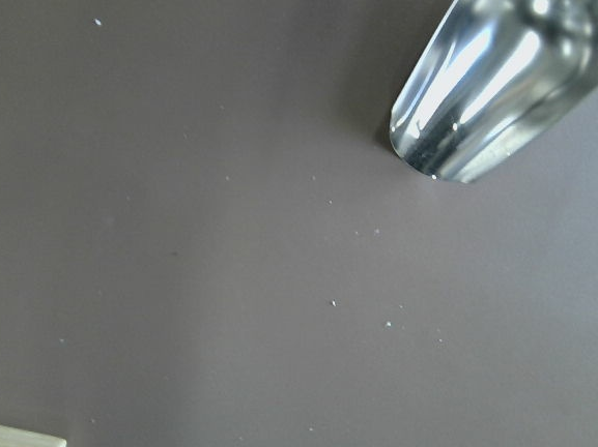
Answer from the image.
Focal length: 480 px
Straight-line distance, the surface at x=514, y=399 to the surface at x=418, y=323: 9 centimetres.
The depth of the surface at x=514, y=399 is 32 centimetres.
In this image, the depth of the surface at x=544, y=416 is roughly 32 centimetres.
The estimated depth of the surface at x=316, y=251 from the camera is 29 centimetres.
